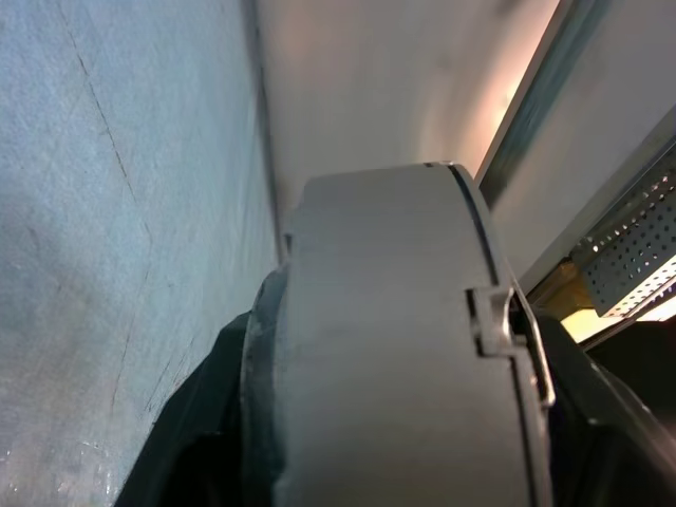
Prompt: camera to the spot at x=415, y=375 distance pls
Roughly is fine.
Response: 6 centimetres

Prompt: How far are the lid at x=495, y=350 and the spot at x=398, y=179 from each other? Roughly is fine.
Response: 4 centimetres

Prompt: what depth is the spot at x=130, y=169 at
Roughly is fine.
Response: 21 centimetres

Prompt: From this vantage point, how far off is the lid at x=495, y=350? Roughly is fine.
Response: 6 centimetres

